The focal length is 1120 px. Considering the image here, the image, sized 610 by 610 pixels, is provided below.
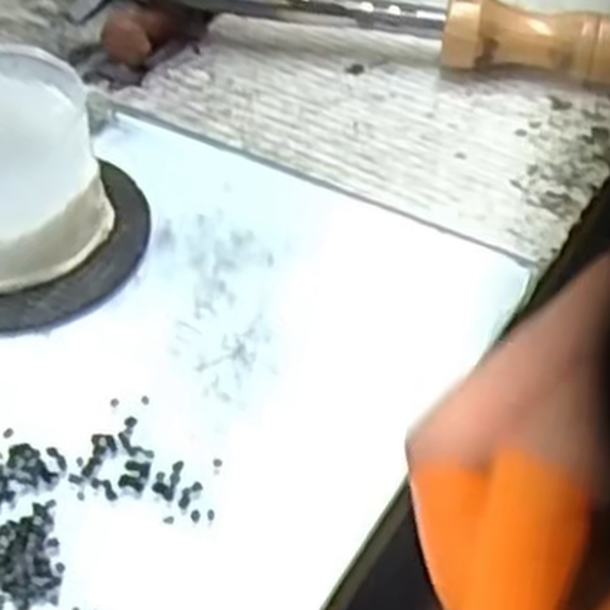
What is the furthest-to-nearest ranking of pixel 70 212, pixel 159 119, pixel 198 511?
pixel 159 119 → pixel 70 212 → pixel 198 511

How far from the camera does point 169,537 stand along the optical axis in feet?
0.980

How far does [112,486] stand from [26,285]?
0.082 m

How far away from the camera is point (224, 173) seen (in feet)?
1.294

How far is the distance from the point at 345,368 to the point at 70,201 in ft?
0.329

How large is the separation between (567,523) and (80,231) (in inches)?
8.07

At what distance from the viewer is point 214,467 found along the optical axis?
311 millimetres

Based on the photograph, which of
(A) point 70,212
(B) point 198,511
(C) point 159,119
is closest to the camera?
(B) point 198,511

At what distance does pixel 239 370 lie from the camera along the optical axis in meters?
0.336

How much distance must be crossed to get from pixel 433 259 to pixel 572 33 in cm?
12.2

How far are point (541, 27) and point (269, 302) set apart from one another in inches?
6.49

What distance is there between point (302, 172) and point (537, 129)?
0.305 feet

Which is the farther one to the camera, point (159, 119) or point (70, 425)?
point (159, 119)

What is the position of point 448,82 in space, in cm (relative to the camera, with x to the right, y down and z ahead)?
(5.7, -8.8, 43.9)

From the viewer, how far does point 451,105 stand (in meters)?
0.432

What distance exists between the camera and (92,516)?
0.996 ft

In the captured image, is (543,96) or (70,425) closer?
(70,425)

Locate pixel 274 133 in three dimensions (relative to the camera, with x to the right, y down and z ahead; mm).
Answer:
(-11, -64, 425)

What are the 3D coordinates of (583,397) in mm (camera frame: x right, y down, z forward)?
(54, 18, 213)

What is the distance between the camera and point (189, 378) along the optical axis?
33.6 centimetres

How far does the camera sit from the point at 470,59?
43.1 centimetres

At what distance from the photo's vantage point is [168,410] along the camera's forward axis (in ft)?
1.069
